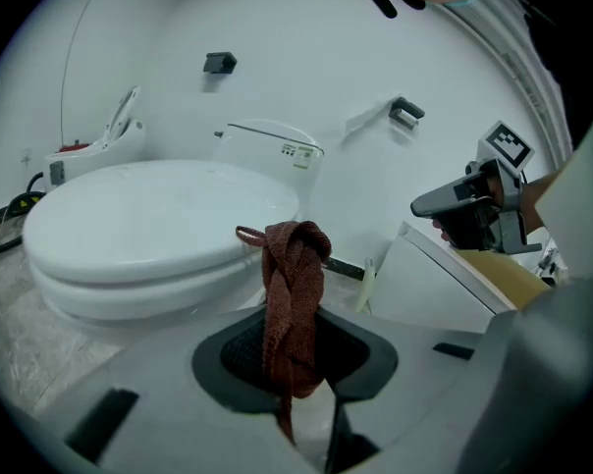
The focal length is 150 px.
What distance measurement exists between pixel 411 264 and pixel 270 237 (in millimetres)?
718

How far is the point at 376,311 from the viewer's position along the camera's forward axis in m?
0.693

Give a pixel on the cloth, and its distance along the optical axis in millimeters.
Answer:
[295, 276], 100 millimeters

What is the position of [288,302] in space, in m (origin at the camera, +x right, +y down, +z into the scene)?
(-0.005, 0.042, 0.090)

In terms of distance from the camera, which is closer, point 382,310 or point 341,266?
point 382,310

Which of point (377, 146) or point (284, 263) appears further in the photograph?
point (377, 146)

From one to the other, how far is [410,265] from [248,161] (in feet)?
2.603

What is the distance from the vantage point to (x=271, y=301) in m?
0.089

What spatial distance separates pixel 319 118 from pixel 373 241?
80.8 centimetres

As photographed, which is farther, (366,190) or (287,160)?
(366,190)

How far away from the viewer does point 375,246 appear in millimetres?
918

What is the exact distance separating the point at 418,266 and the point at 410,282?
7.6 centimetres

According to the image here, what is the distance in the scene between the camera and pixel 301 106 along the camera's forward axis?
641 millimetres

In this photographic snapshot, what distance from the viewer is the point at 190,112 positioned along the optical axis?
654 millimetres

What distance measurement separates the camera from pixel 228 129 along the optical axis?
433 millimetres

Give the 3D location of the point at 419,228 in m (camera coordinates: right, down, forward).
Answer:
(0.832, -0.053, 0.839)

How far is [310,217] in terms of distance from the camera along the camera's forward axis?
882 mm

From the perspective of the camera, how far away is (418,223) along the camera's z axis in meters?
0.826
